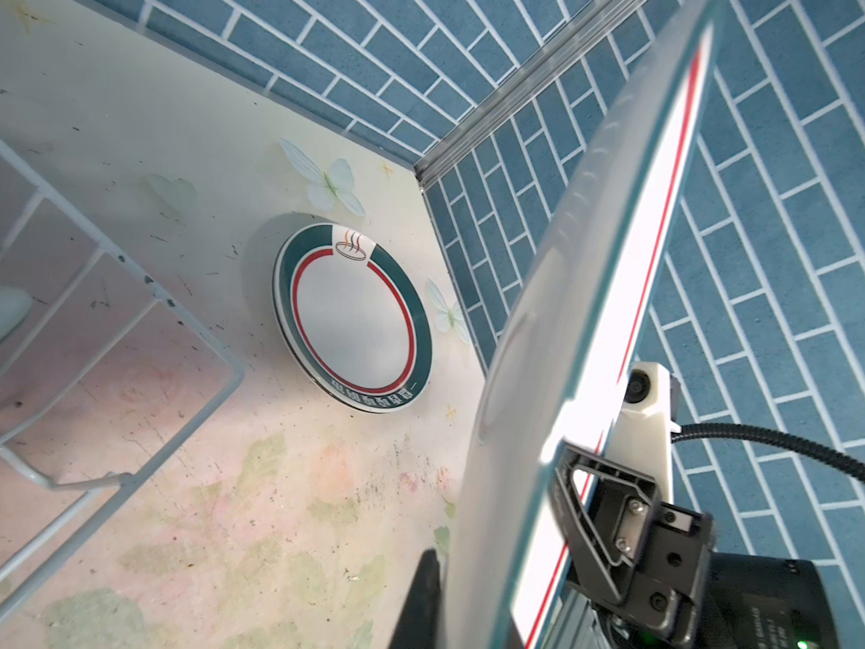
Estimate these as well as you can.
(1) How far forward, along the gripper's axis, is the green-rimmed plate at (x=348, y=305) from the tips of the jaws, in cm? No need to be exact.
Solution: Roughly 33 centimetres.
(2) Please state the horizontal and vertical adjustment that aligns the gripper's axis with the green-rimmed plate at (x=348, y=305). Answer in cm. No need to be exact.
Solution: Left 11 centimetres, down 5 centimetres.
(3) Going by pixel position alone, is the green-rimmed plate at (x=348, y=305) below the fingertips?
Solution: No.
